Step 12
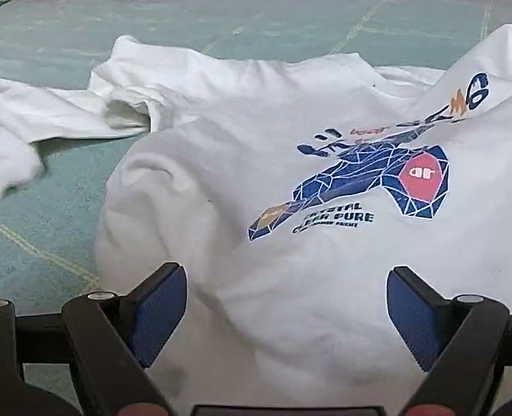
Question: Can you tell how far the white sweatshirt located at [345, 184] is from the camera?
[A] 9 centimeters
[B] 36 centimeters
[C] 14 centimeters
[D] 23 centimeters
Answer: [D] 23 centimeters

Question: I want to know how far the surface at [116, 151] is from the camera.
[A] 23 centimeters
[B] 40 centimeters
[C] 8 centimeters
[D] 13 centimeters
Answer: [B] 40 centimeters

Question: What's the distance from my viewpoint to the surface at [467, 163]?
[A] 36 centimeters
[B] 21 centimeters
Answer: [B] 21 centimeters

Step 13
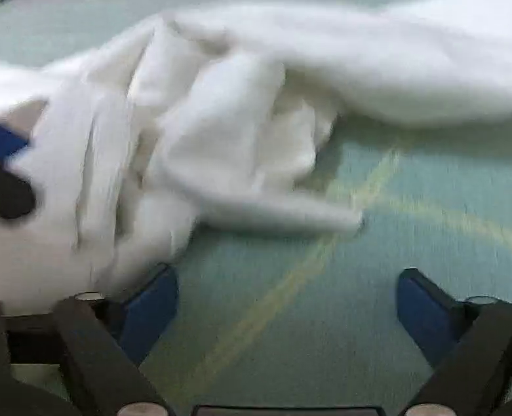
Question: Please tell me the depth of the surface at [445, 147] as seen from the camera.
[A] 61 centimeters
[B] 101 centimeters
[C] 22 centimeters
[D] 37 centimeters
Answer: [C] 22 centimeters

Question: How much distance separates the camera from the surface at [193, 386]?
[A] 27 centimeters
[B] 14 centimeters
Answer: [B] 14 centimeters

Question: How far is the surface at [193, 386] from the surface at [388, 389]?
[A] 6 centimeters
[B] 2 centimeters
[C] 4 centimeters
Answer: [A] 6 centimeters

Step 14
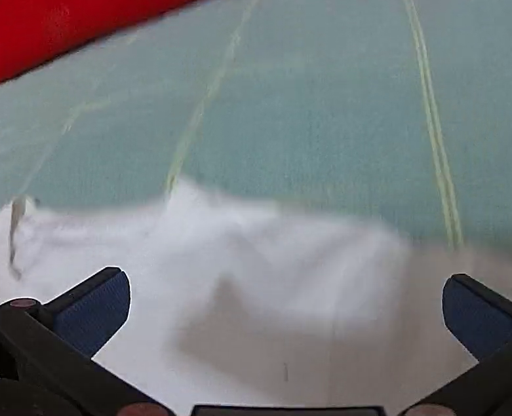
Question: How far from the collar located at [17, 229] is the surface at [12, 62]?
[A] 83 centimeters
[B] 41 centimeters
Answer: [B] 41 centimeters

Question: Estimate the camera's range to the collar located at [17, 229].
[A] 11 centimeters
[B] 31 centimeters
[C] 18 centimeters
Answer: [B] 31 centimeters

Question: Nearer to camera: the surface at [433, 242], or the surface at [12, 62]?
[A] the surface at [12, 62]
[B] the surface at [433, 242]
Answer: [B] the surface at [433, 242]

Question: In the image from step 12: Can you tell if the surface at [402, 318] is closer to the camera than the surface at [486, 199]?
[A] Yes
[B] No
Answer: [A] Yes

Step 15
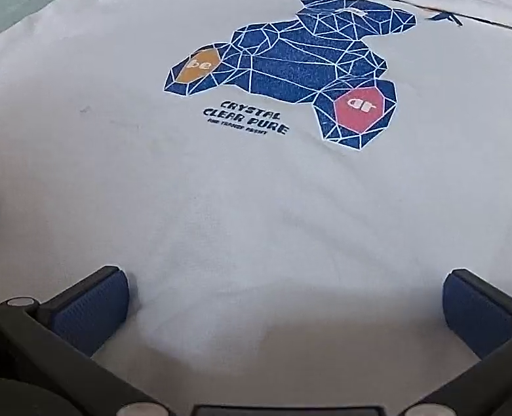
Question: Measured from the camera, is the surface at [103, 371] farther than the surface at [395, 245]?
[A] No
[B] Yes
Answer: [A] No

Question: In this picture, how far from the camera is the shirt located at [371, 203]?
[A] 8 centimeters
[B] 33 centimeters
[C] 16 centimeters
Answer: [C] 16 centimeters

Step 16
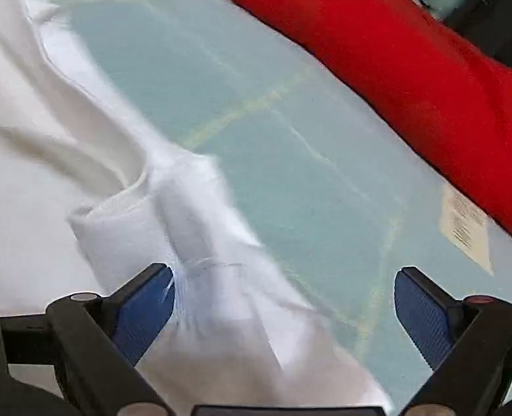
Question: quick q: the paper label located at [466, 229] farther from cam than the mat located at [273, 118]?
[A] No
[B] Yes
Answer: [B] Yes

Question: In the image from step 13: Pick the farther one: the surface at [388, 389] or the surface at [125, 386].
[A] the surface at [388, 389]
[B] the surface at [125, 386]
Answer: [A] the surface at [388, 389]

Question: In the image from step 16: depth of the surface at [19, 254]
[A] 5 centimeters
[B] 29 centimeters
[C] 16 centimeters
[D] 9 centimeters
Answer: [C] 16 centimeters

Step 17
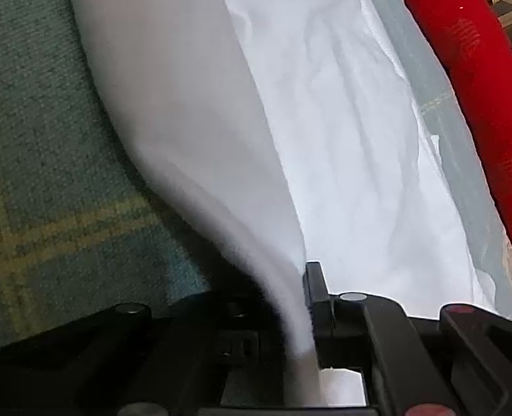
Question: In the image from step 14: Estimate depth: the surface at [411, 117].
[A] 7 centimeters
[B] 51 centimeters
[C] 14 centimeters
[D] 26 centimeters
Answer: [D] 26 centimeters

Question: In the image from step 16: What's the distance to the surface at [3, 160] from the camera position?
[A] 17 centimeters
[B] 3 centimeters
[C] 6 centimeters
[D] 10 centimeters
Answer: [A] 17 centimeters

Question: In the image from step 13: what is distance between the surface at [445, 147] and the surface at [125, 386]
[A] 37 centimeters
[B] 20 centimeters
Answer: [B] 20 centimeters

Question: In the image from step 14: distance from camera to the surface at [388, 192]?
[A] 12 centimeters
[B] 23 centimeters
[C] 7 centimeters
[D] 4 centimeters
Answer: [B] 23 centimeters

